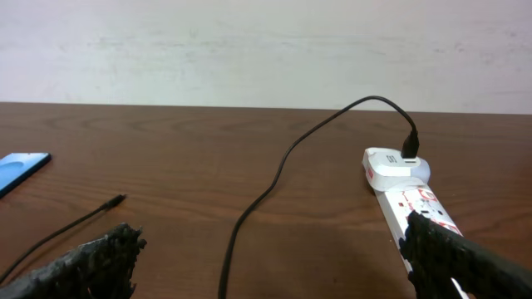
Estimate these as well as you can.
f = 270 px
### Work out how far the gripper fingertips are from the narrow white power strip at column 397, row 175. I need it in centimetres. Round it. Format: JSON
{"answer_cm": 27}

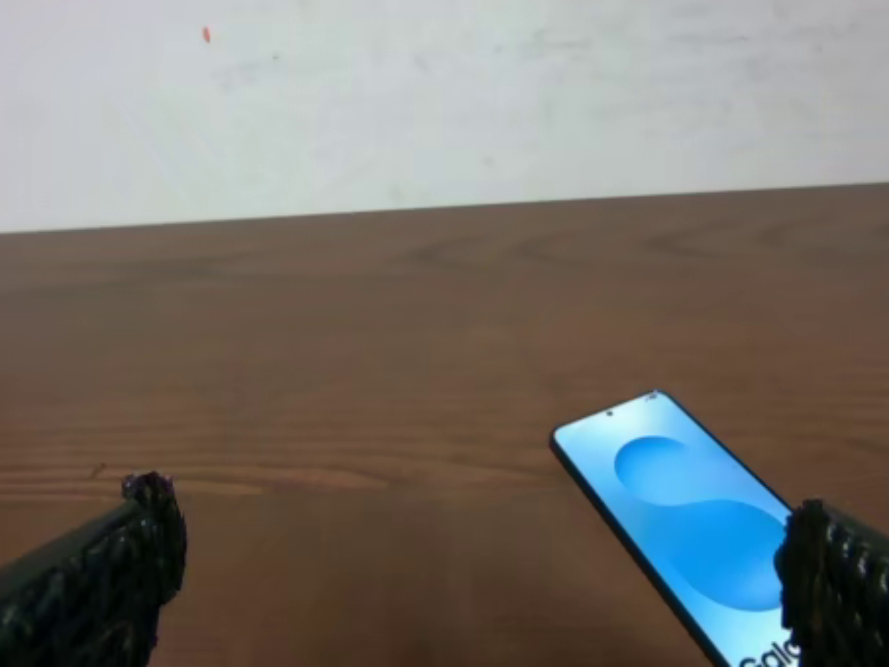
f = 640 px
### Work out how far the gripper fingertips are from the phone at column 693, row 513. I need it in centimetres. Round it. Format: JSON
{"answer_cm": 22}

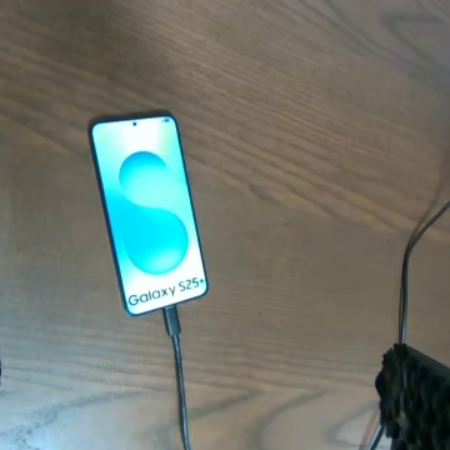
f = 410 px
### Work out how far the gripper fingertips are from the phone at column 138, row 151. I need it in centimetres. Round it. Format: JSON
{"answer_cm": 25}

